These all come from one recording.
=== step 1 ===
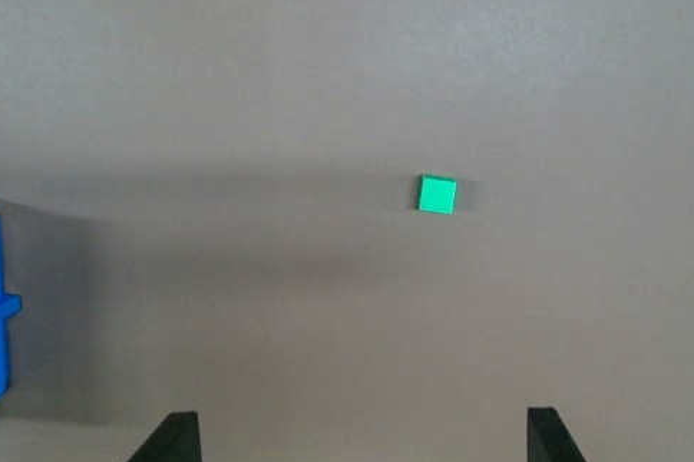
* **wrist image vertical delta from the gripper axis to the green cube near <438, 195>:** up by 3.3 cm
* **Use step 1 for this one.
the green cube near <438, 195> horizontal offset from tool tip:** right by 5.2 cm
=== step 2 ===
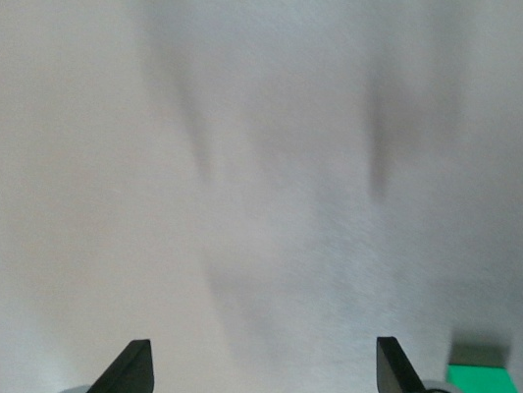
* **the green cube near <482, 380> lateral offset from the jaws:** right by 12.2 cm
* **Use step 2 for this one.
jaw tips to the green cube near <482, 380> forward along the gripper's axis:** 4.6 cm
